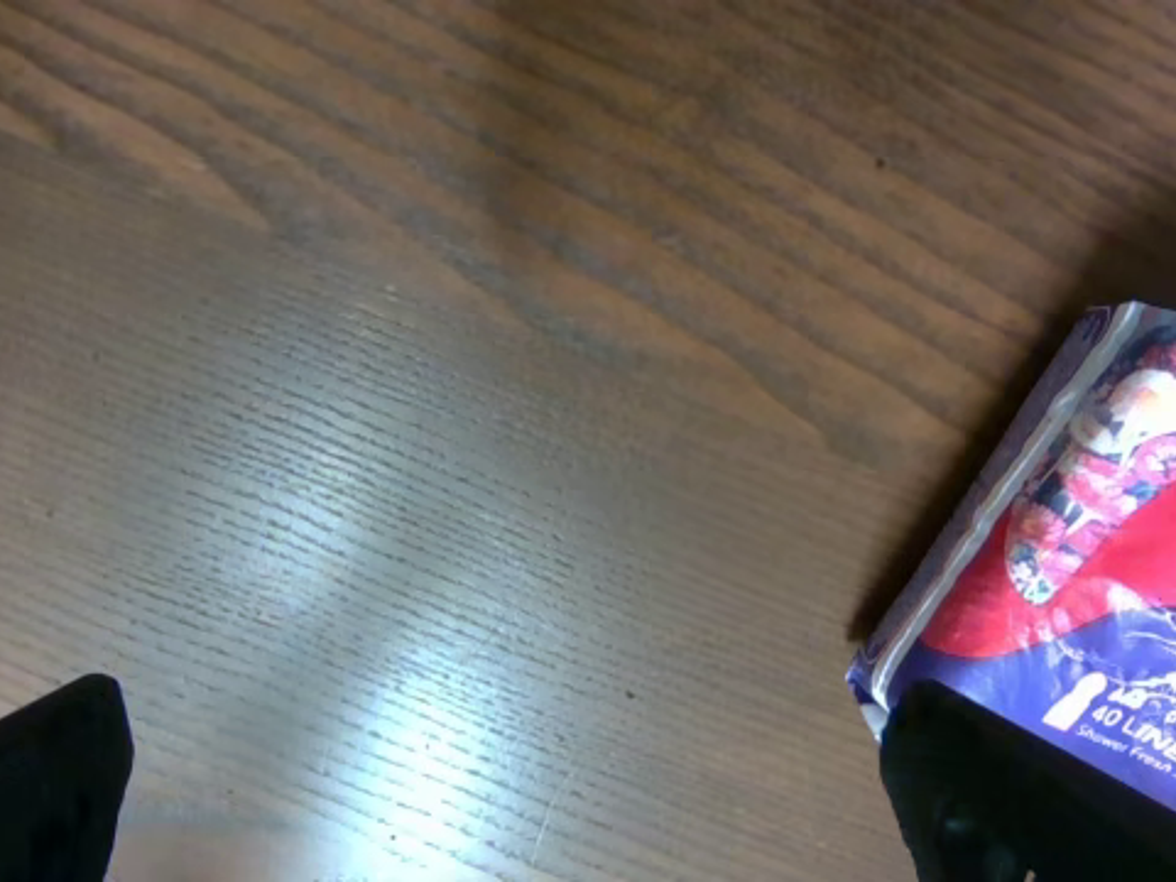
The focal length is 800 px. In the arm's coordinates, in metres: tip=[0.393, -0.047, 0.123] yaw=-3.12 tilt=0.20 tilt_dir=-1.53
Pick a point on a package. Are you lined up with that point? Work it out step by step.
Package: pixel (1086, 611)
Going straight down, the gripper lands at: (498, 441)
Offset right in the picture ≈ 0.133 m
Offset up in the picture ≈ -0.023 m
Picture right, in the arm's axes = (cos(yaw), sin(yaw)) = (cos(-3.12), sin(-3.12)) = (-1.000, -0.022)
Picture up, in the arm's axes = (-sin(yaw), cos(yaw)) = (0.022, -1.000)
Move = offset right × picture right + offset up × picture up = 0.133 × (-1.000, -0.022) + (-0.023) × (0.022, -1.000) = (-0.134, 0.020) m
Target = tip + move = (0.393, -0.047) + (-0.134, 0.020) = (0.259, -0.027) m
Distance to move = √((-0.134)² + 0.020²) = 0.135 m
Lined up (within 0.02 m)? 0.135 ≥ 0.02, so no
